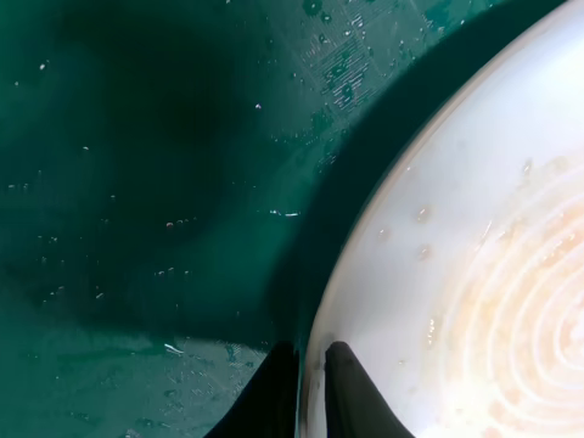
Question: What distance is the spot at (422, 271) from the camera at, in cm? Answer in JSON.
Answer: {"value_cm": 9.6}

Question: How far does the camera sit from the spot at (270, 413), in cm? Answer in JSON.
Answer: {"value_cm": 6.1}

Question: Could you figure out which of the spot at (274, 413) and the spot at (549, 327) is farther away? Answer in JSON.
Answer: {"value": "spot at (549, 327)"}

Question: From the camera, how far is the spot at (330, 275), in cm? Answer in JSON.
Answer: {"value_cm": 9.6}

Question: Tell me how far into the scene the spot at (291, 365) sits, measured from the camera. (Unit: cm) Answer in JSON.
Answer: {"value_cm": 8.1}

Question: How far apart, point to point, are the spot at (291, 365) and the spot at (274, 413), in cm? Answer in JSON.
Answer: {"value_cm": 1.9}

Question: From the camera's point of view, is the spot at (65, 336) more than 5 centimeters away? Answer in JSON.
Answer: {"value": true}

